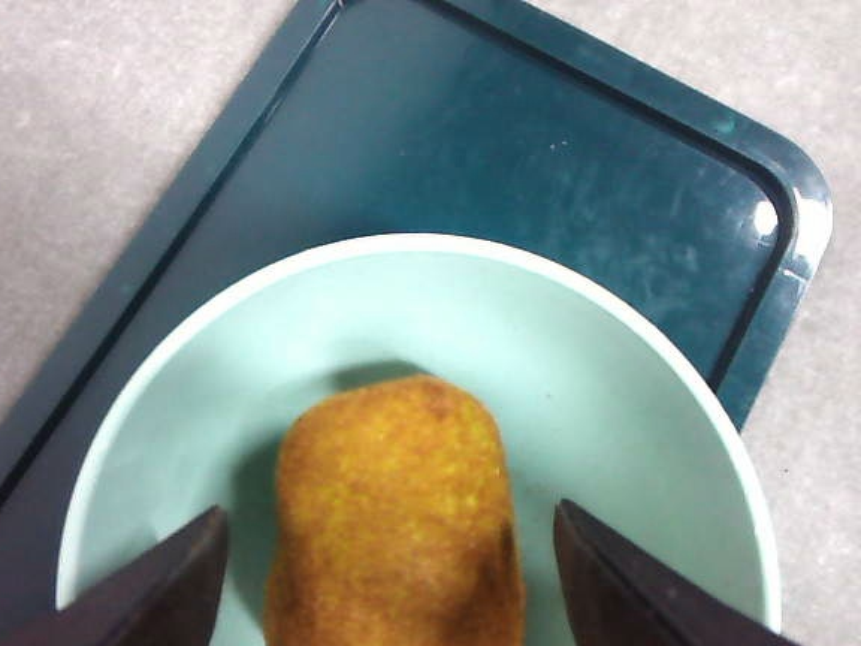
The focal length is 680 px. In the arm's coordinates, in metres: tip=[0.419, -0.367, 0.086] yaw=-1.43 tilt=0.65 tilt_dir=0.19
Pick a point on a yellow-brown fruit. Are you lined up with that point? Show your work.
Yellow-brown fruit: at (398, 561)
Where the gripper would land if it went straight down: (400, 524)
Error right in the picture ~ 0.000 m
Error up in the picture ~ -0.007 m
Picture right, in the arm's axes = (cos(yaw), sin(yaw)) = (cos(-1.43), sin(-1.43)) = (0.140, -0.990)
Picture up, in the arm's axes = (-sin(yaw), cos(yaw)) = (0.990, 0.140)
Move = error right * picture right + error up * picture up = 0.000 * (0.140, -0.990) + (-0.007) * (0.990, 0.140) = (-0.007, -0.001) m
Target = tip + move = (0.419, -0.367) + (-0.007, -0.001) = (0.412, -0.368) m
Length of the move = sqrt((-0.007)**2 + (-0.001)**2) = 0.007 m
Lined up (within 0.02 m)? 0.007 < 0.02, so yes
